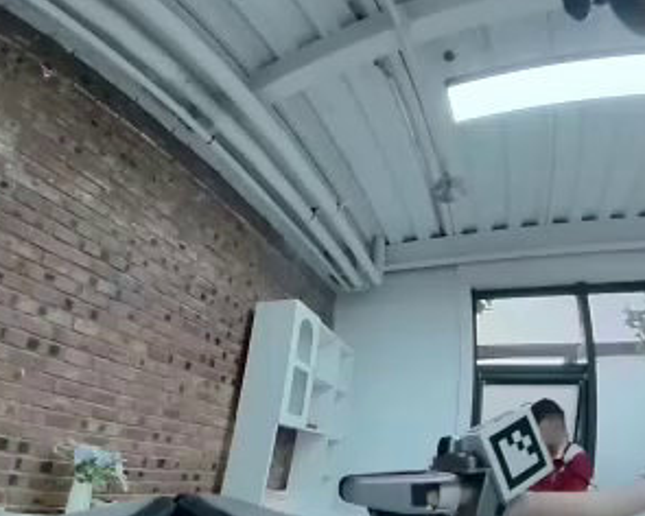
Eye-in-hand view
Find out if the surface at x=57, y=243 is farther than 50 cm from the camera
yes
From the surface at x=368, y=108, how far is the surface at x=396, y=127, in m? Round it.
about 0.22 m
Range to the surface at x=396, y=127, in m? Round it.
about 2.08 m
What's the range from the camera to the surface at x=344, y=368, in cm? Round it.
about 234 cm
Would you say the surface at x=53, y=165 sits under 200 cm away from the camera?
yes
